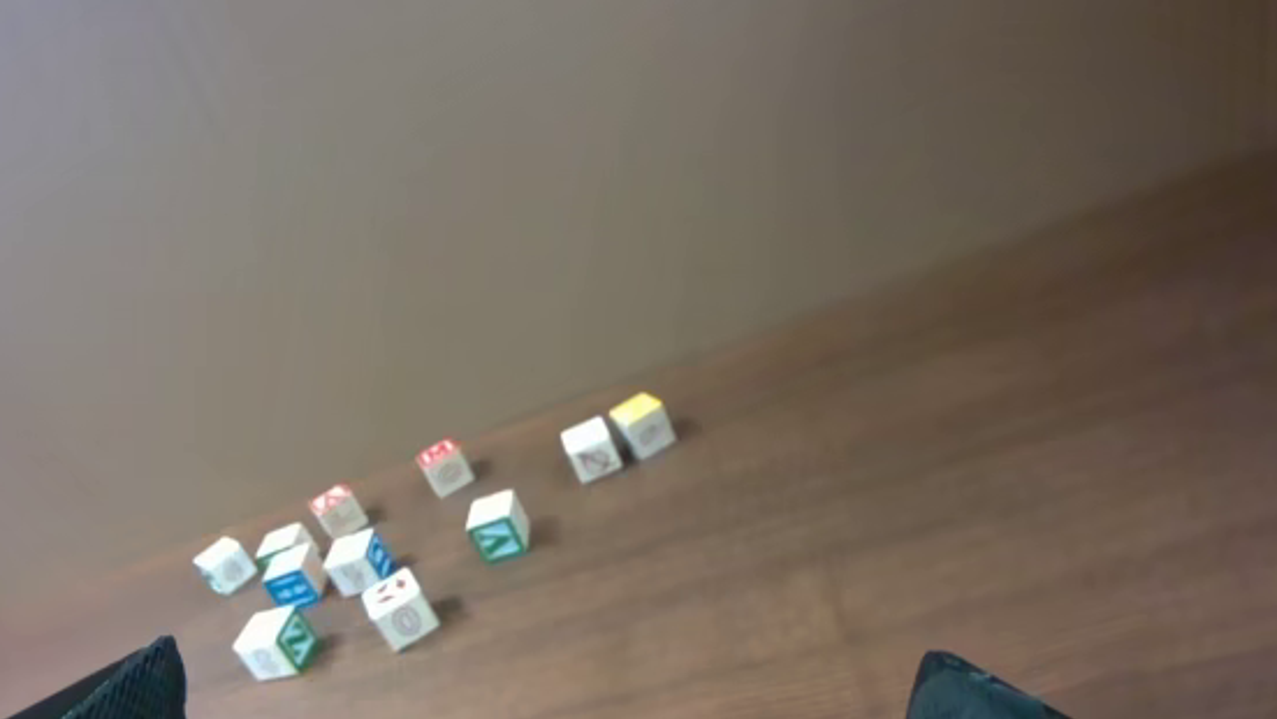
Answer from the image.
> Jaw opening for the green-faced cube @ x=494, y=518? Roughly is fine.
4 cm
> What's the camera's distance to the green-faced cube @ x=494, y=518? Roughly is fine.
46 cm
